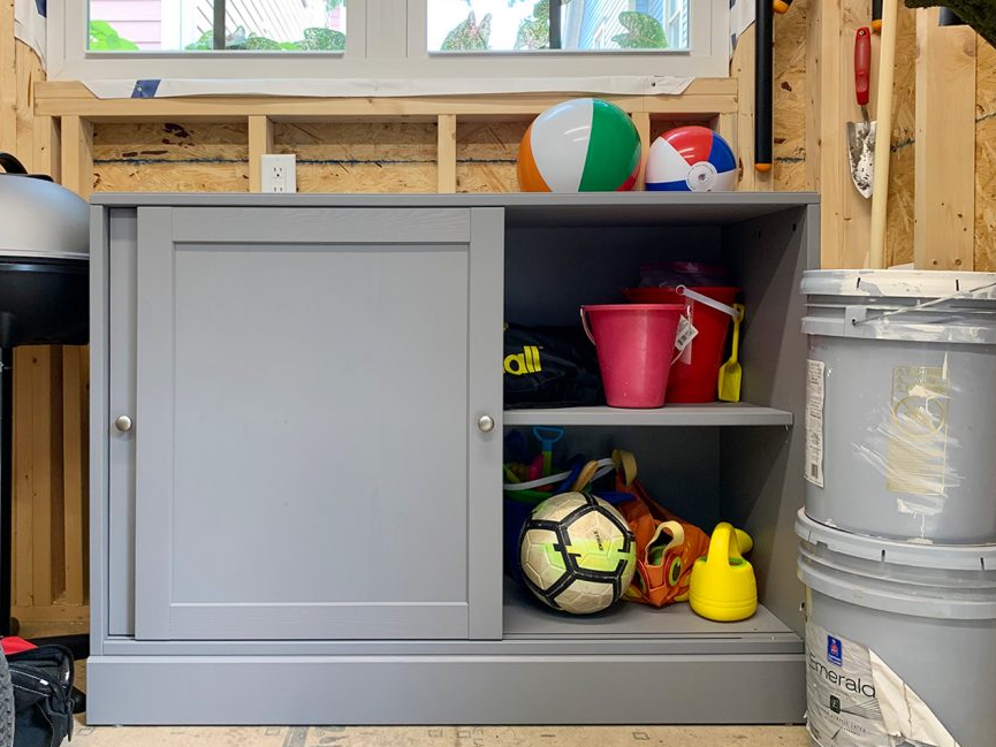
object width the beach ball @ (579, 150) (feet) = 0.7
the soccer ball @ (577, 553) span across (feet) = 0.7
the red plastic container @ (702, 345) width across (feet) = 0.7
